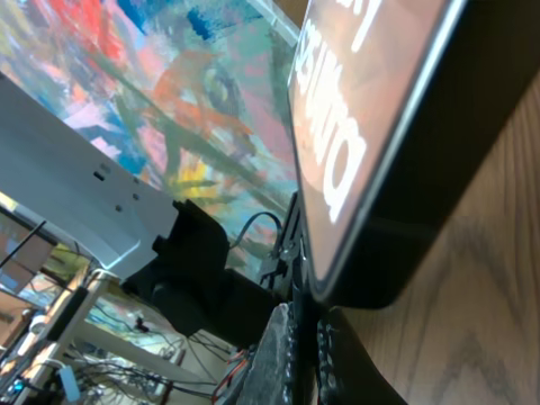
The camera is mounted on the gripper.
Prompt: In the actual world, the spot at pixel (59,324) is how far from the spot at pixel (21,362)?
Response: 23.4 cm

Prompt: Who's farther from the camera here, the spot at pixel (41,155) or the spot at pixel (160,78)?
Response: the spot at pixel (160,78)

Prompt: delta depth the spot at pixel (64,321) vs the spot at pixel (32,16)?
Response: 36.3 cm

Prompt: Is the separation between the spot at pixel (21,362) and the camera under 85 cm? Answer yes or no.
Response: no

